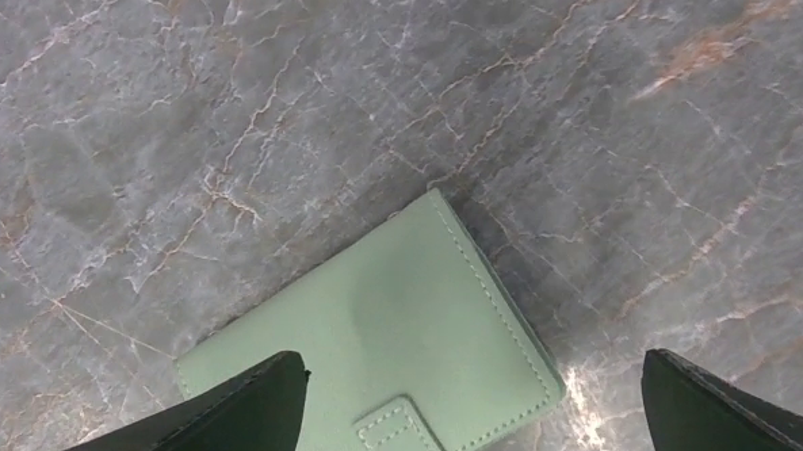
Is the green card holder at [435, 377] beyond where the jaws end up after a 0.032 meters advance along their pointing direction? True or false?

False

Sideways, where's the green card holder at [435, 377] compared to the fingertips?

1.2 centimeters to the left to line up with the green card holder at [435, 377].

